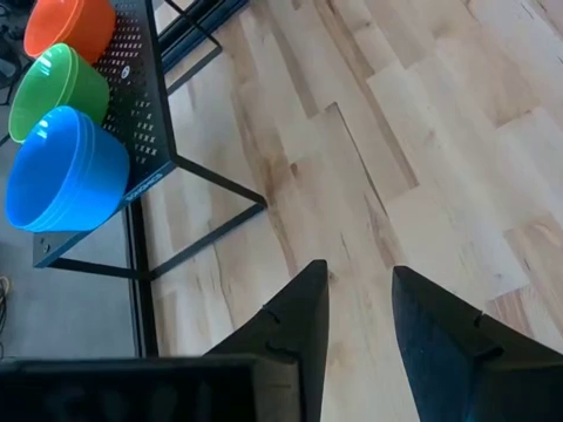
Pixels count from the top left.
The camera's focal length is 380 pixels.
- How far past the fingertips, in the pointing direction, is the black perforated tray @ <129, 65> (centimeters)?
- 37.1cm
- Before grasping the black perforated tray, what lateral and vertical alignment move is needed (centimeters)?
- 24.0cm to the left / 6.9cm up
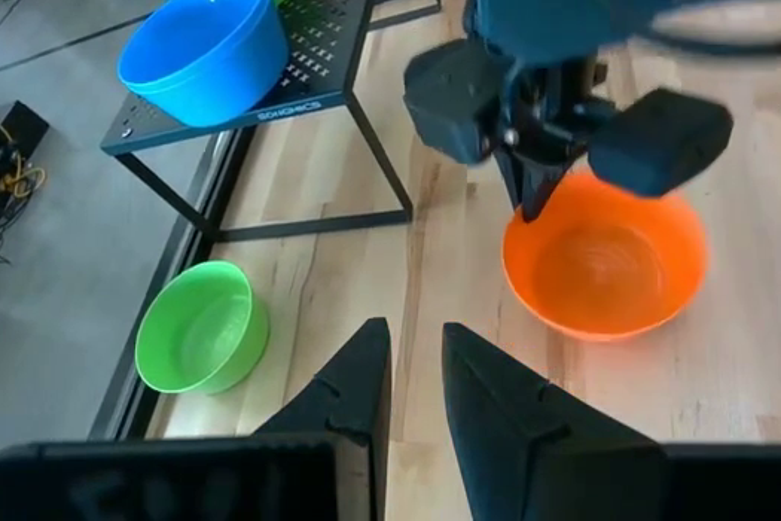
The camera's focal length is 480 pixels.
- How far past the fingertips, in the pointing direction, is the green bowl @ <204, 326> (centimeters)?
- 30.7cm
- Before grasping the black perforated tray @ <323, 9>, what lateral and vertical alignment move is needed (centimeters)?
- 5.2cm to the left / 10.9cm up
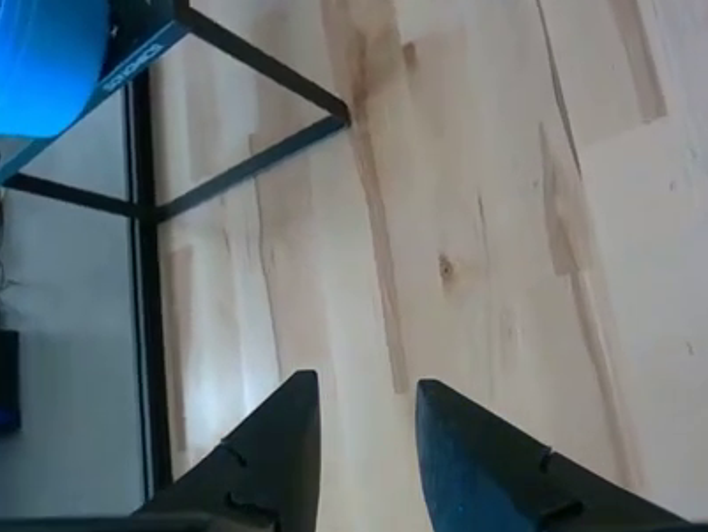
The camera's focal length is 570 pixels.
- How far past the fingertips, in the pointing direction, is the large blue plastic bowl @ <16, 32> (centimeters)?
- 19.6cm
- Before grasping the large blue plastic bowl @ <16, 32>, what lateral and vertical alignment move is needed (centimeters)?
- 15.2cm to the left / 8.3cm up
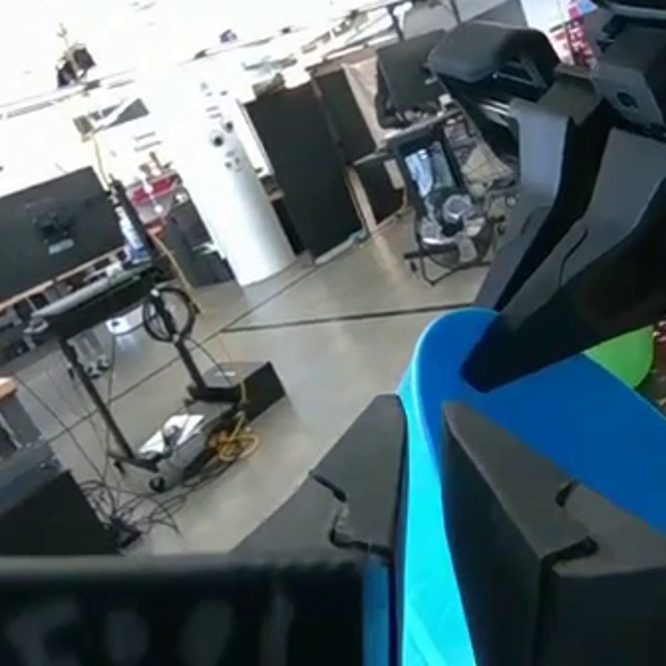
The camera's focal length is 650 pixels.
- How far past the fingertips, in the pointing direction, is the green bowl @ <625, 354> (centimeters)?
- 23.9cm
